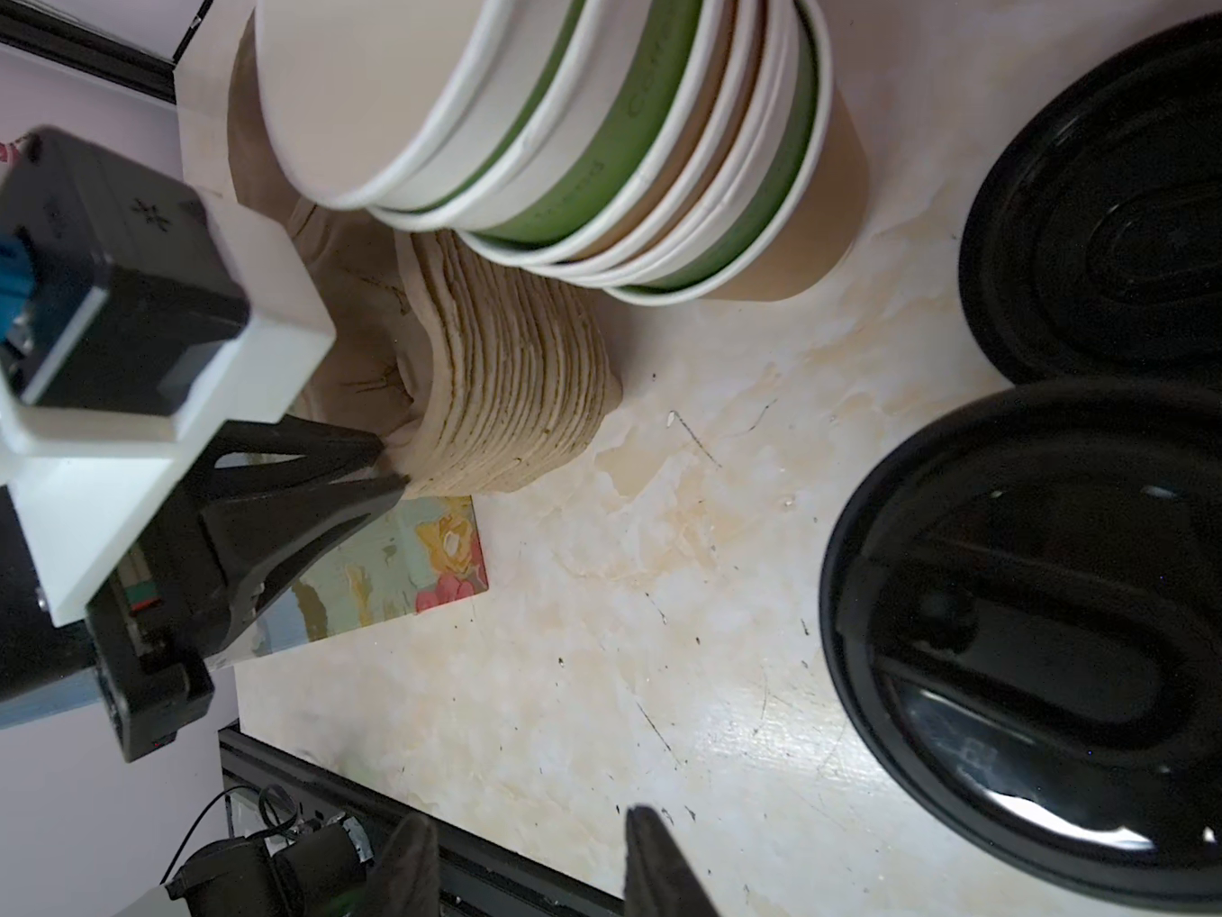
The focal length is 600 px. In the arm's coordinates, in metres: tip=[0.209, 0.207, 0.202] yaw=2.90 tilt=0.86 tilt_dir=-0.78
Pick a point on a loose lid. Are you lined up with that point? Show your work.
Loose lid: pixel (1208, 195)
Going straight down, the gripper lands at: (890, 621)
Error right in the picture: about 0.074 m
Error up in the picture: about 0.121 m
Picture right, in the arm's axes = (cos(yaw), sin(yaw)) = (cos(2.90), sin(2.90)) = (-0.971, 0.239)
Picture up, in the arm's axes = (-sin(yaw), cos(yaw)) = (-0.239, -0.971)
Move = error right * picture right + error up * picture up = 0.074 * (-0.971, 0.239) + 0.121 * (-0.239, -0.971) = (-0.101, -0.100) m
Target = tip + move = (0.209, 0.207) + (-0.101, -0.100) = (0.108, 0.107) m
Distance to move = sqrt((-0.101)^2 + (-0.100)^2) = 0.142 m
Lined up (within 0.02 m)? 0.142 >= 0.02, so no
